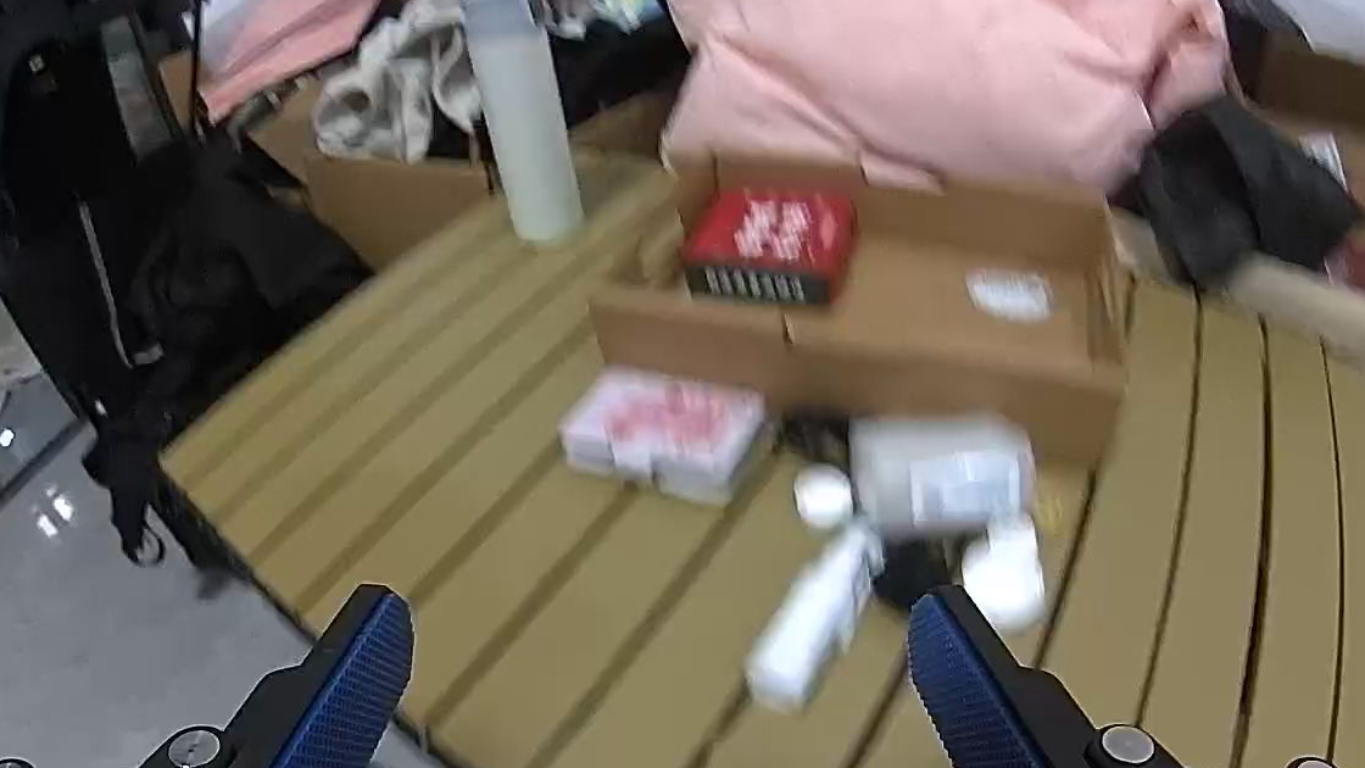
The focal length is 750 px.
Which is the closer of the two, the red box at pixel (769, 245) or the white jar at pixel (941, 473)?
the white jar

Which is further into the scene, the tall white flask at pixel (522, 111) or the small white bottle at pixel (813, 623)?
the tall white flask

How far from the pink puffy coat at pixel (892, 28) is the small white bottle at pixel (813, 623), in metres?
0.432 m

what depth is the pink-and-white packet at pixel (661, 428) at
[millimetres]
422 mm

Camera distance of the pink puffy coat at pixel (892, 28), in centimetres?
50.0 cm

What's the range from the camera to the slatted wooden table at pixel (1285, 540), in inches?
12.2 in

